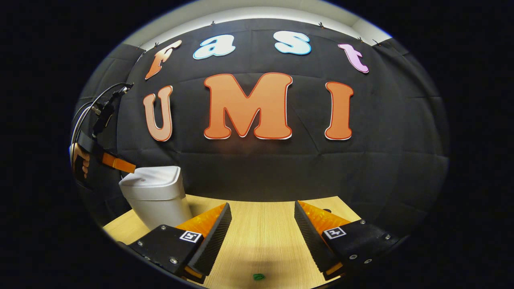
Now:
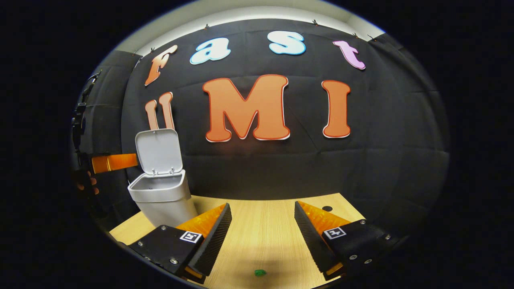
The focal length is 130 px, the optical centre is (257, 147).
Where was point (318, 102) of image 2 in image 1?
[321, 103]
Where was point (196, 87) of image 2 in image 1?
[197, 82]
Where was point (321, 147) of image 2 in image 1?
[322, 149]
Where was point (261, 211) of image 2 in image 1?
[258, 213]
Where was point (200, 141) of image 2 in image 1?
[198, 137]
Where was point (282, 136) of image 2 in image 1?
[284, 136]
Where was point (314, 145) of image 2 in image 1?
[315, 147]
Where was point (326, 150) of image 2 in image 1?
[327, 152]
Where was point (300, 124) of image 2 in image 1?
[303, 124]
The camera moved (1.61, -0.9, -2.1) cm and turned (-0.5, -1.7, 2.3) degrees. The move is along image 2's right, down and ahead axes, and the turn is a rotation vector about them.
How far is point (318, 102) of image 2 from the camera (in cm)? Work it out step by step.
Match in image 1: (321, 103)
Lens distortion: too large to triangulate
Depth ≈ 51.9 cm
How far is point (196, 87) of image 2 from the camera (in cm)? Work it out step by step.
Match in image 1: (197, 82)
Lens distortion: too large to triangulate
Depth ≈ 48.8 cm
